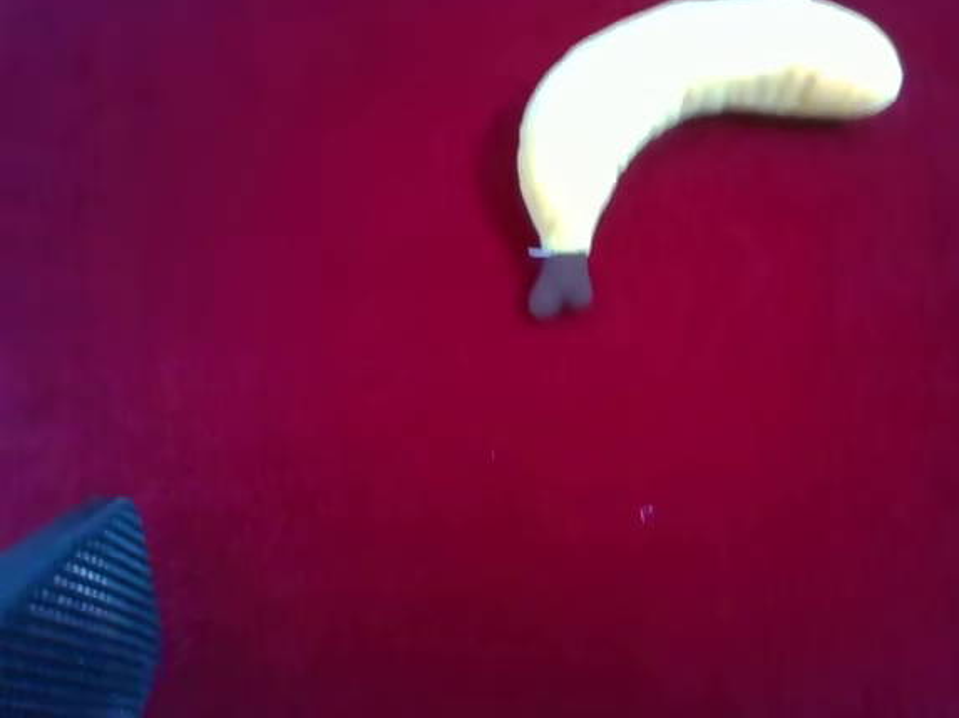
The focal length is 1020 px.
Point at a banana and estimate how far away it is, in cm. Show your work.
Position in the image: (742, 52)
Edges: (528, 210), (838, 5)
Size in pixels = sqrt((838 - 528)^2 + (210 - 5)^2) = 372 px
Real size: about 15.6 cm
Distance = focal length * real size / size in pixels = 1020 * 15.6 / 372 = 42.8 cm
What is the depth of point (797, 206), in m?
0.44
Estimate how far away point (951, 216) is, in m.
0.43
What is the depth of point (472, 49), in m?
0.47
